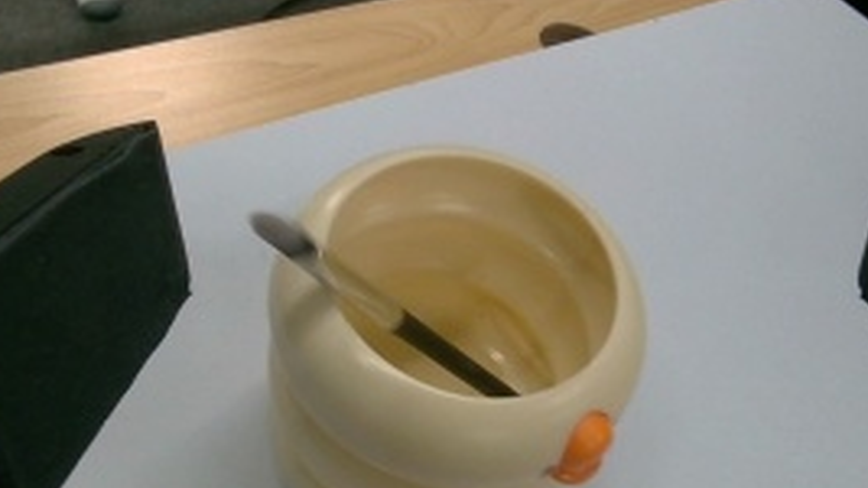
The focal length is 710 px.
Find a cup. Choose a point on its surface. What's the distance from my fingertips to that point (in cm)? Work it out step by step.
Where the fingertips would meet: pixel (515, 187), depth: about 10.8 cm
Cup: pixel (424, 466), depth: about 16.3 cm
Forward = object depth - fingertip depth = 16.3 - 10.8 = 5.5 cm
Right of the fingertips: about -1.9 cm
Down from the fingertips: about 6.2 cm
Straight-line distance = sqrt(forward^2 + right^2 + down^2) = sqrt(5.5^2 + (-1.9)^2 + 6.2^2) = 8.5 cm
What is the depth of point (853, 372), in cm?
32.3
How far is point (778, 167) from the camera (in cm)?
41.1
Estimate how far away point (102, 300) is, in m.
0.073
